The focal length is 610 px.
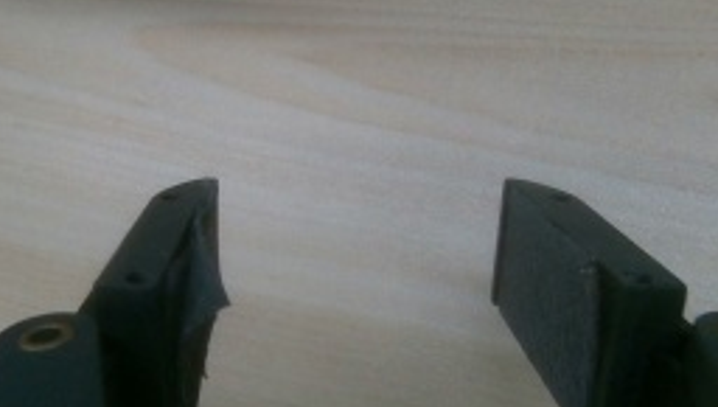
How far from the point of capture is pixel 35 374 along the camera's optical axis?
61 millimetres

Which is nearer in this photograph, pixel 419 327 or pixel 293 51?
pixel 419 327

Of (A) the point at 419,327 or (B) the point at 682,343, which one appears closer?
(B) the point at 682,343

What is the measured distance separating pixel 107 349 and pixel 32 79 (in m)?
0.133

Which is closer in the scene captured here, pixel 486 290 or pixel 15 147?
pixel 486 290

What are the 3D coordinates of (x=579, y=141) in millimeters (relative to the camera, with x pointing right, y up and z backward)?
(51, 15, -148)

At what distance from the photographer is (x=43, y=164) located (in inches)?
6.50

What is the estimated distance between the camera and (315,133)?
157 mm

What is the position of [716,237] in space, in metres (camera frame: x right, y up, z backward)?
(0.077, -0.007, -0.139)

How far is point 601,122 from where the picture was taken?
0.148 meters

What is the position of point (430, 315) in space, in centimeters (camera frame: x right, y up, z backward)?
(1.6, -2.6, -14.3)

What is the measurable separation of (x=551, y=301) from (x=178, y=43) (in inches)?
4.95

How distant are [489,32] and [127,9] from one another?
4.06 inches

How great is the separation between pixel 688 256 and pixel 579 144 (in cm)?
3.3

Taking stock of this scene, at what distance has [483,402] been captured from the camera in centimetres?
13.7

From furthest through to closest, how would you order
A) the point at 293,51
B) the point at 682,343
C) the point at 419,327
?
1. the point at 293,51
2. the point at 419,327
3. the point at 682,343

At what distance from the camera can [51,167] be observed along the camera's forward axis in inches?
6.48

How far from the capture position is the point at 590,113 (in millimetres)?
149

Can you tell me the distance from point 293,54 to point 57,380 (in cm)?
11.9

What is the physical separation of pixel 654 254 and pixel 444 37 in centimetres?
7.1

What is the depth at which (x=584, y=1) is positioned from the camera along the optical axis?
15.5cm

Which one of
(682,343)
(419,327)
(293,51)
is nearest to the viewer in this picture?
(682,343)

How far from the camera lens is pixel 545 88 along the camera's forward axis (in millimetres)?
151
